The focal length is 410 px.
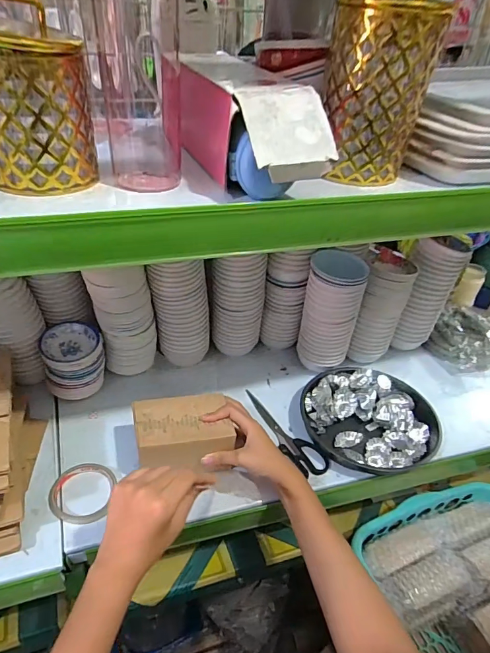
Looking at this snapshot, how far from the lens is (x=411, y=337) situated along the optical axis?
801mm

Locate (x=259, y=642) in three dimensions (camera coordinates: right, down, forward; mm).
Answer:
(32, 659, 738)

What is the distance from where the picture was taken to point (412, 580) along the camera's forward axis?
21.60 inches

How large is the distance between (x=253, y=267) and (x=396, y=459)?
0.370 meters

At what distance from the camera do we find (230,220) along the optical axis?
0.430 meters

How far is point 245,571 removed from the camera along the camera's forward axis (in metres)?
0.753

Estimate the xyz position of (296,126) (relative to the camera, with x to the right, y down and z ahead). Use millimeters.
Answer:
(41, -157, 378)

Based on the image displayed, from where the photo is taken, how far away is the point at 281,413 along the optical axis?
67.3cm

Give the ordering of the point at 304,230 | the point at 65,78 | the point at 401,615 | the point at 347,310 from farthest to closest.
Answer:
1. the point at 347,310
2. the point at 401,615
3. the point at 304,230
4. the point at 65,78

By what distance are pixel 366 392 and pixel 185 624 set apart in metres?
0.611

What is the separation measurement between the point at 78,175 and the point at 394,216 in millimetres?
299

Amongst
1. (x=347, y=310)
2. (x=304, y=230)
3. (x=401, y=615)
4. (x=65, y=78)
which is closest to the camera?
(x=65, y=78)

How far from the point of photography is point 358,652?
1.209ft

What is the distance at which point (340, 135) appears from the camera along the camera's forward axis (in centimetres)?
45.7

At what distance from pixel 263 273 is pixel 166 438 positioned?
32.2 centimetres

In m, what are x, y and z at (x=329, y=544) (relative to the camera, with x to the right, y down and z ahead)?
(0.100, 0.260, 0.445)

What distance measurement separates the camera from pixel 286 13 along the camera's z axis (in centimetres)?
55.1

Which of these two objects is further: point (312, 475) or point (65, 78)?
point (312, 475)

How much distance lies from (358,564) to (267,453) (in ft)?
0.554

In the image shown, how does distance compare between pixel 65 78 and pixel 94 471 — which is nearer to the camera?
pixel 65 78

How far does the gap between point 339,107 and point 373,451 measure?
17.61 inches

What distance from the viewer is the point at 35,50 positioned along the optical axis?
1.155 ft

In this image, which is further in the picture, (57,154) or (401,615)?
(401,615)
